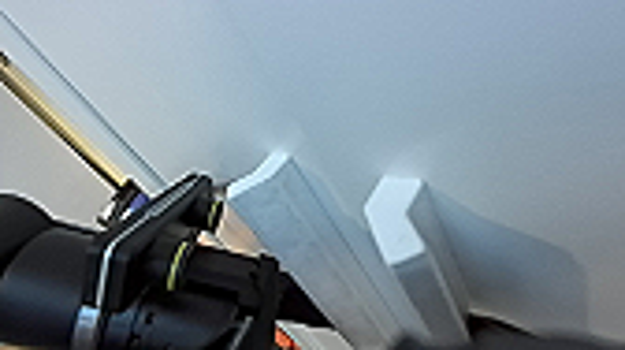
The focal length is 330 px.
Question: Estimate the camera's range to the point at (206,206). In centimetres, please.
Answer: 19.1 centimetres

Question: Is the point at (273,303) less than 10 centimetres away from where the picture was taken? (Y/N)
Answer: N

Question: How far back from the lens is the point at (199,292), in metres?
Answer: 0.176 metres

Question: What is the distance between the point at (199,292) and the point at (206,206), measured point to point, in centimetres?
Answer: 4.7 centimetres

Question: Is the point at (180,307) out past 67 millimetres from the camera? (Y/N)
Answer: Y

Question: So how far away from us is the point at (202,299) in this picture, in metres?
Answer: 0.173 metres

